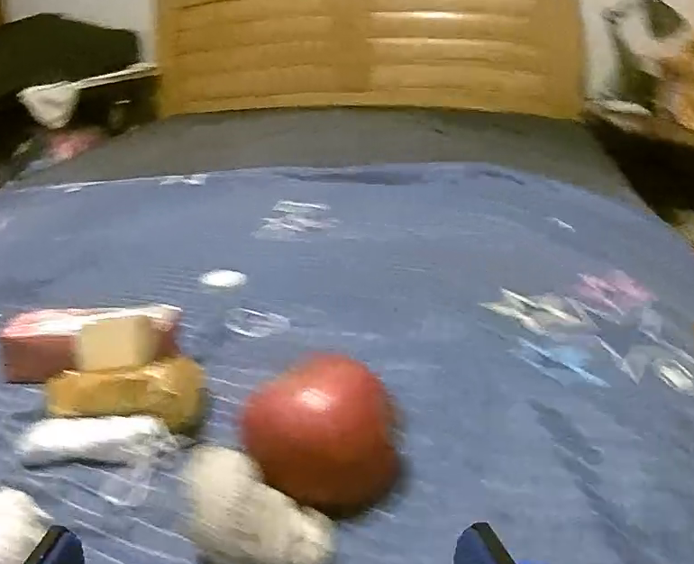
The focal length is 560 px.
hey which is further back, point x=123, y=139 or the pink carton at x=52, y=341
Answer: Point x=123, y=139
Could you check if point x=290, y=353 is closer to the camera than 23 in? True or false?
Answer: True
The red apple-like ball at x=324, y=430 or the flattened white wrapper at x=89, y=438: which one is farther away from the camera?
Answer: The flattened white wrapper
Point x=62, y=61 — depth in inches? Round it.
Answer: 67 in
From where the camera is, is the brown wrapped packet at x=125, y=390 the more distant one compared to the star-patterned bedspread at x=449, y=220? True or false?
Answer: False
What is the depth value of the crumpled white tissue wad at x=255, y=515 in inches? Round it.
Answer: 7 in
